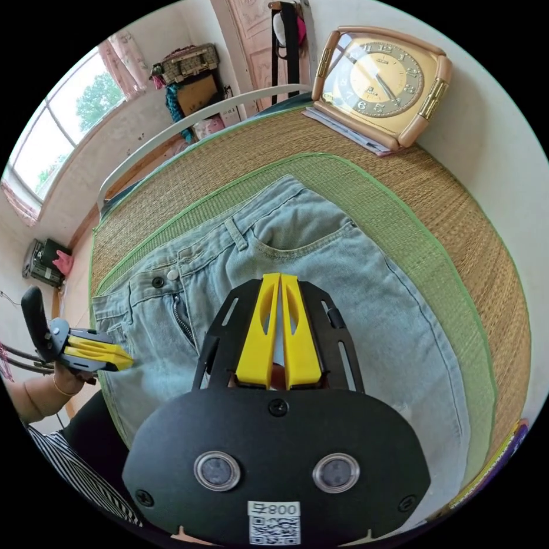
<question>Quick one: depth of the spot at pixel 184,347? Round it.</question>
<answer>around 8 inches</answer>
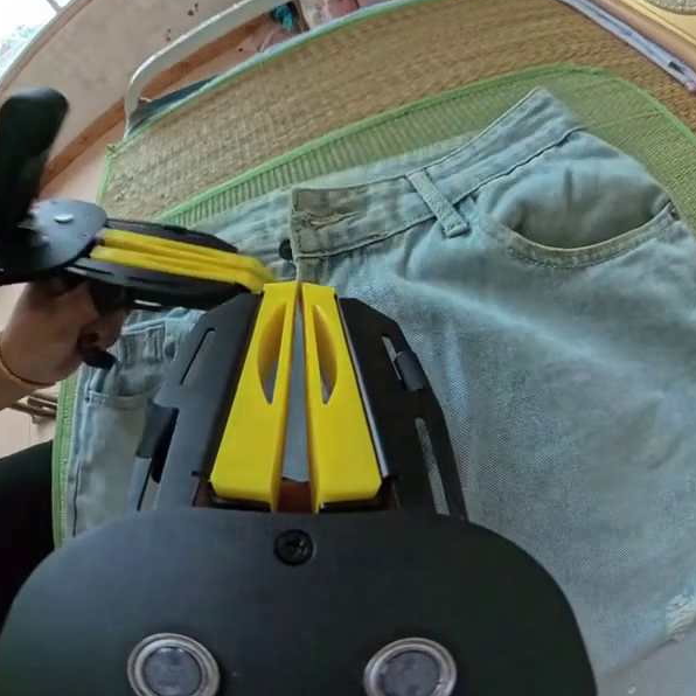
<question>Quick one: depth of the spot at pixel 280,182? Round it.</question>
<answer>around 12 inches</answer>
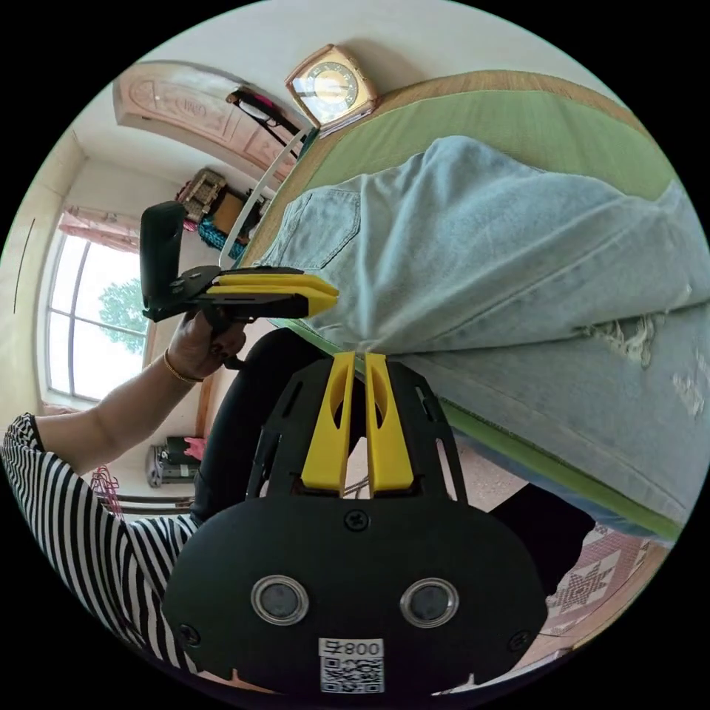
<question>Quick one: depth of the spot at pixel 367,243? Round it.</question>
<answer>around 11 inches</answer>
